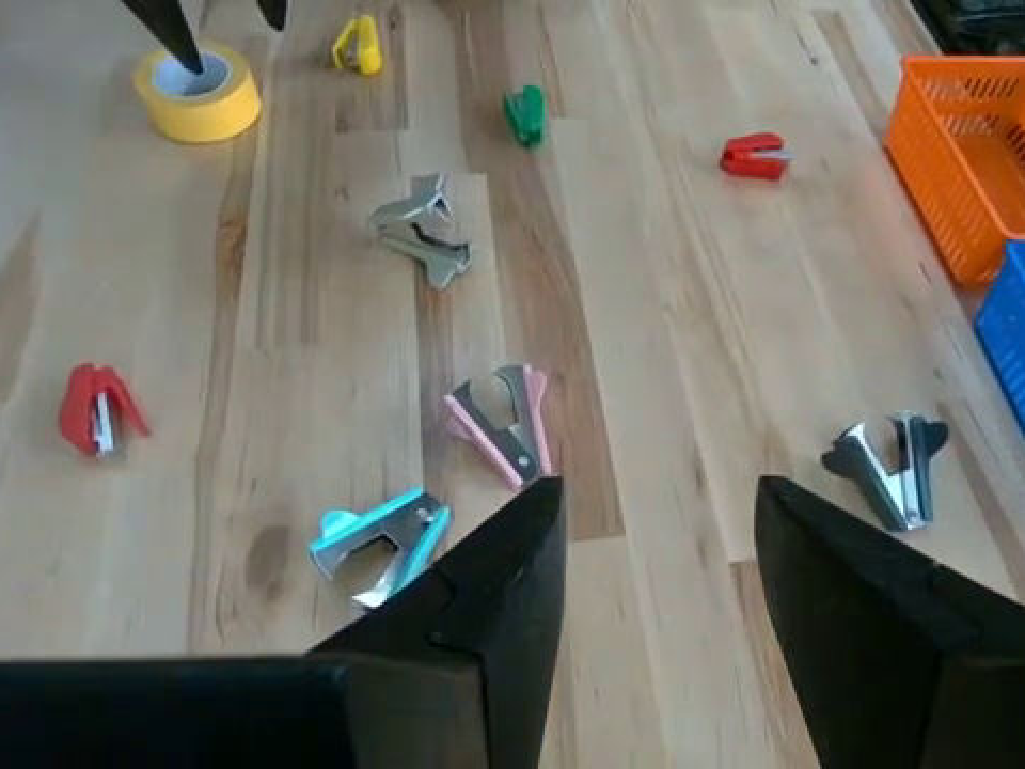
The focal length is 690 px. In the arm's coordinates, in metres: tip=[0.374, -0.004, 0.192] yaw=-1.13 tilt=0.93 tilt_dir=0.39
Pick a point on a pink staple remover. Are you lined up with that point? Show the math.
Pink staple remover: at (513, 447)
Where the gripper would land, going straight down: (597, 701)
Offset right in the picture ≈ -0.040 m
Offset up in the picture ≈ 0.104 m
Picture right, in the arm's axes = (cos(yaw), sin(yaw)) = (cos(-1.13), sin(-1.13)) = (0.427, -0.904)
Picture up, in the arm's axes = (-sin(yaw), cos(yaw)) = (0.904, 0.427)
Move = offset right * picture right + offset up * picture up = -0.040 * (0.427, -0.904) + 0.104 * (0.904, 0.427) = (0.077, 0.081) m
New position = tip + move = (0.374, -0.004) + (0.077, 0.081) = (0.451, 0.077) m
Length of the move = sqrt(0.077^2 + 0.081^2) = 0.112 m
Lined up (within 0.02 m)? 0.112 >= 0.02, so no
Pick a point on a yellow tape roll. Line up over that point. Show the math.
Yellow tape roll: at (203, 105)
Where the gripper would land, going straight down: (597, 701)
Offset right in the picture ≈ -0.230 m
Offset up in the picture ≈ 0.299 m
Picture right, in the arm's axes = (cos(yaw), sin(yaw)) = (cos(-1.13), sin(-1.13)) = (0.427, -0.904)
Picture up, in the arm's axes = (-sin(yaw), cos(yaw)) = (0.904, 0.427)
Move = offset right * picture right + offset up * picture up = -0.230 * (0.427, -0.904) + 0.299 * (0.904, 0.427) = (0.172, 0.336) m
New position = tip + move = (0.374, -0.004) + (0.172, 0.336) = (0.546, 0.332) m
Length of the move = sqrt(0.172^2 + 0.336^2) = 0.377 m
Lined up already (within 0.02 m)? 0.377 >= 0.02, so no
